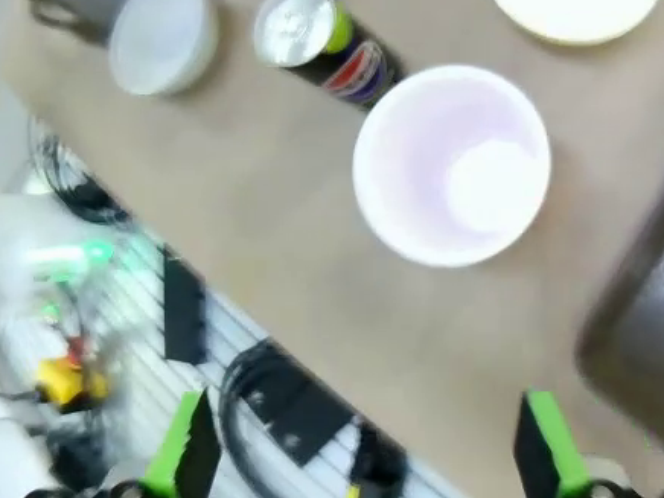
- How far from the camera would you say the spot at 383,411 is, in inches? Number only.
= 15.4
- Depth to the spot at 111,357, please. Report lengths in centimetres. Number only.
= 74.3
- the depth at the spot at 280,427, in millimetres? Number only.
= 590
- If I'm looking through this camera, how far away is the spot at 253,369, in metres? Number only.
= 0.609
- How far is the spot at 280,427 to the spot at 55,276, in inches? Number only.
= 15.5
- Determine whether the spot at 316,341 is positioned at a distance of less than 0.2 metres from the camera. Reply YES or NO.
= NO
